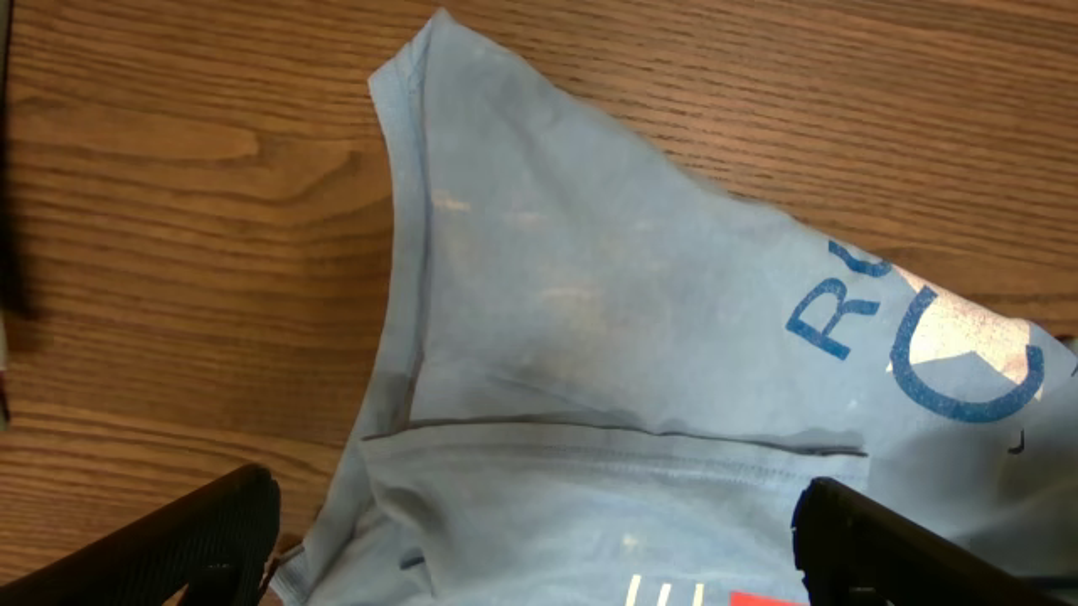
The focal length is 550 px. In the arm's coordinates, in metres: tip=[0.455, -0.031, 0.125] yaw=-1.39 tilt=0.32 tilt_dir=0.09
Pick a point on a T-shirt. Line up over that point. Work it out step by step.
T-shirt: pixel (661, 356)
Where the gripper would land: (530, 345)
Gap right in the image ≈ 0.051 m
Gap up in the image ≈ -0.002 m
Image right, in the arm's axes = (cos(yaw), sin(yaw)) = (cos(-1.39), sin(-1.39)) = (0.180, -0.984)
Image up, in the arm's axes = (-sin(yaw), cos(yaw)) = (0.984, 0.180)
Move = gap right · image right + gap up · image up = 0.051 · (0.180, -0.984) + (-0.002) · (0.984, 0.180) = (0.007, -0.051) m
New position = tip + move = (0.455, -0.031) + (0.007, -0.051) = (0.462, -0.082) m
Length of the move = √(0.007² + (-0.051)²) = 0.051 m
Already lined up (within 0.02 m)? 0.051 ≥ 0.02, so no
